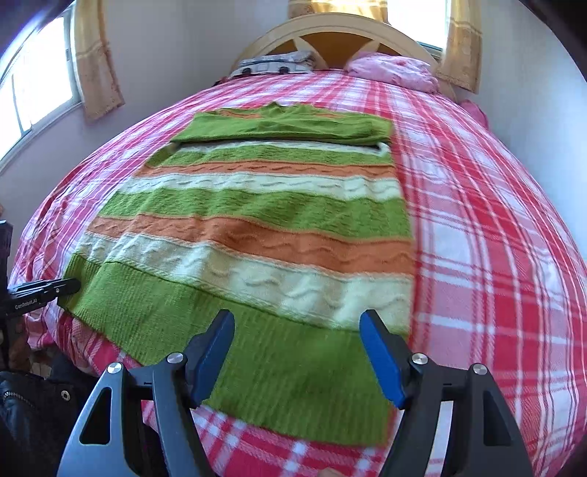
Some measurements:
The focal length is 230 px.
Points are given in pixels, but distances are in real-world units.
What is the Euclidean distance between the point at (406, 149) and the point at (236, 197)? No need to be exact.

29 cm.

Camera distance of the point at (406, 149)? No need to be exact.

32 cm.

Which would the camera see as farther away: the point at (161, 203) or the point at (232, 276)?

The point at (161, 203).

